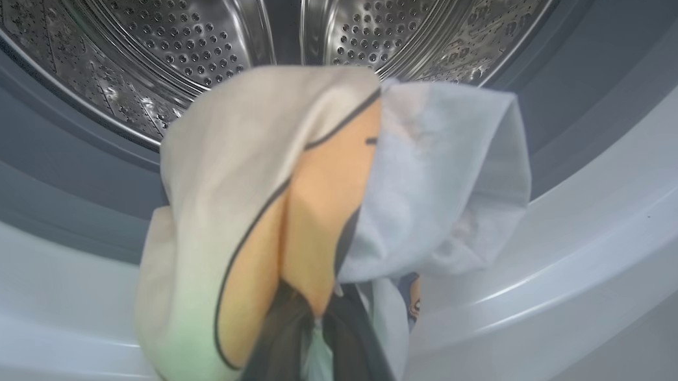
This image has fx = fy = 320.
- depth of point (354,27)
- approximately 0.372 metres
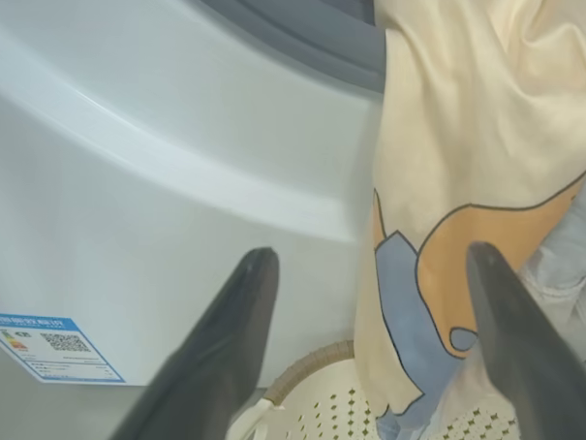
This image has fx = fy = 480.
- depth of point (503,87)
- approximately 0.152 metres
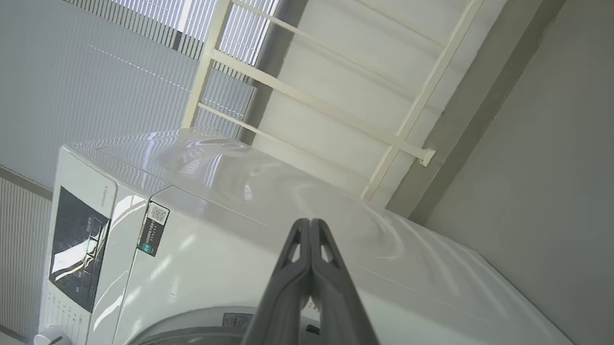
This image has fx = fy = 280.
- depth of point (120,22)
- approximately 0.971 metres
